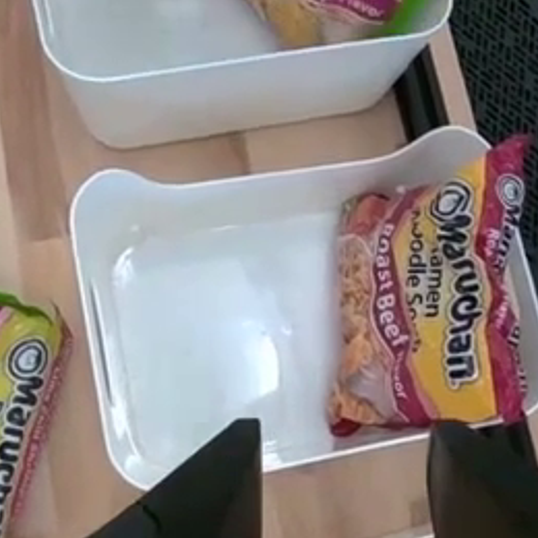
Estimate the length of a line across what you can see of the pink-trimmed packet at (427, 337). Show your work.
True size ≈ 10.8 cm
Opposite edges: (427, 185), (427, 425)
Apparent size = 425 - 185 = 240 px
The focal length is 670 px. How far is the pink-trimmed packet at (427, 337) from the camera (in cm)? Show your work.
Distance from the camera = focal length · true size / apparent size = 670 · 10.8 / 240 = 30.2 cm
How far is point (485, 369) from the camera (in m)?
0.27
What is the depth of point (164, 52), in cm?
38.0
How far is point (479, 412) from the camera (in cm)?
27.2
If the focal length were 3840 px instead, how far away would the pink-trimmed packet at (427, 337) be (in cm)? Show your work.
Distance from the camera = focal length · true size / apparent size = 3840 · 10.8 / 240 = 172.8 cm
